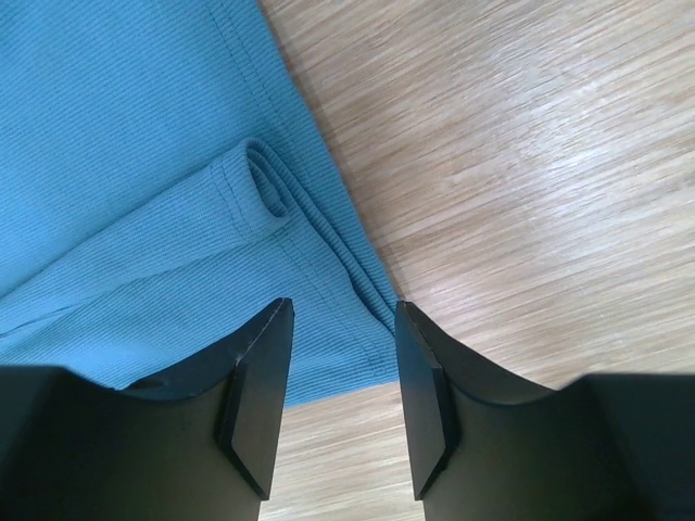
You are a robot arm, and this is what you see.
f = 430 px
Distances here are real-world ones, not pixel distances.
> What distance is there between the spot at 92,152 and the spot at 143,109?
3.1 centimeters
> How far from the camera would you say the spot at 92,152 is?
17.2 centimeters
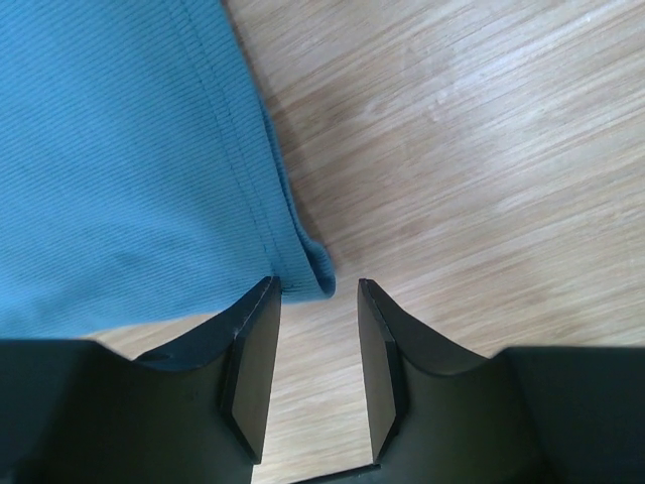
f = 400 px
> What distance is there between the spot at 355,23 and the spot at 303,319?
11.5 centimeters
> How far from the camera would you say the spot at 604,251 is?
14.6 centimeters
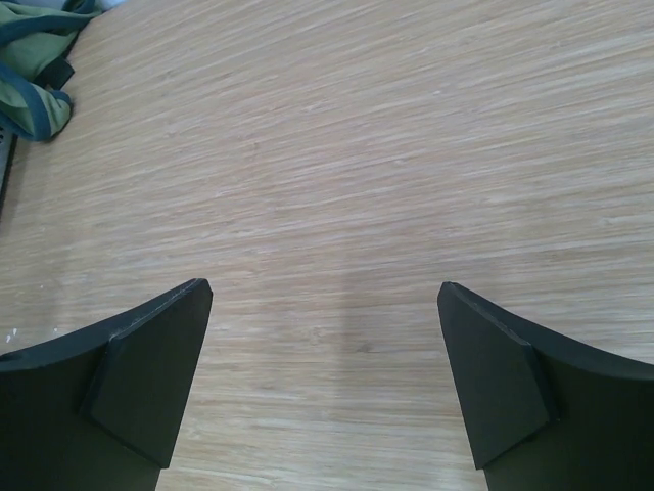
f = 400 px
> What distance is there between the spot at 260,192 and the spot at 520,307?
20.4 centimeters
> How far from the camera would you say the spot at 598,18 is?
24.7 centimeters
